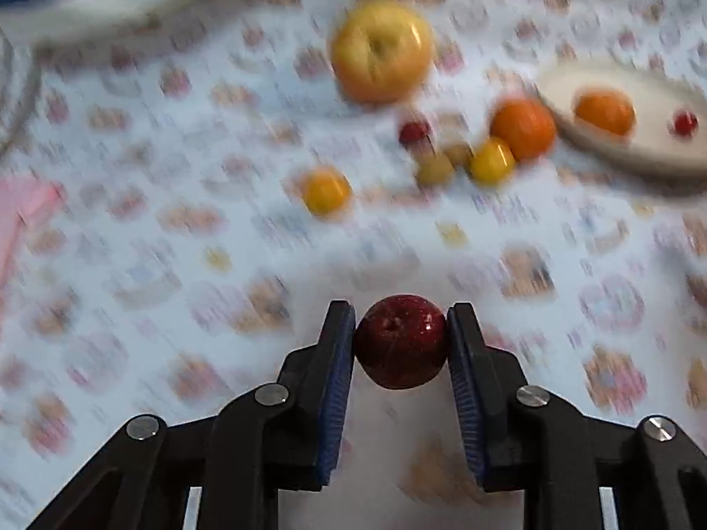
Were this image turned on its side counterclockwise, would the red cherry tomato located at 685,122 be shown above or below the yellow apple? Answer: above
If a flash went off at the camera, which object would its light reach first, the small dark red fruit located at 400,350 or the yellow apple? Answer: the small dark red fruit
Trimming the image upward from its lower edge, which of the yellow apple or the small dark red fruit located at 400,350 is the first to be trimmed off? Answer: the small dark red fruit
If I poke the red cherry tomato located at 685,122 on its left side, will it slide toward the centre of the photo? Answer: no
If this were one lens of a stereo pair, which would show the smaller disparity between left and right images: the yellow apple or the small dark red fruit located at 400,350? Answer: the yellow apple
